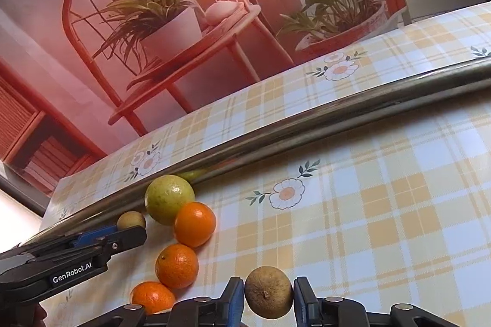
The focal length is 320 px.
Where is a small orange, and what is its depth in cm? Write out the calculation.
Location: (196, 221)
Opposite edges: (187, 245), (202, 203)
Size in the image = sqrt((202 - 187)^2 + (245 - 203)^2) = 45 px
True size ≈ 3.7 cm
Distance from the camera = focal length * true size / size in the image = 320 * 3.7 / 45 = 26.3 cm
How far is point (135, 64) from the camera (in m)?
0.634
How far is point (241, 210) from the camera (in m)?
0.277
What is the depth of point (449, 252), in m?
0.175
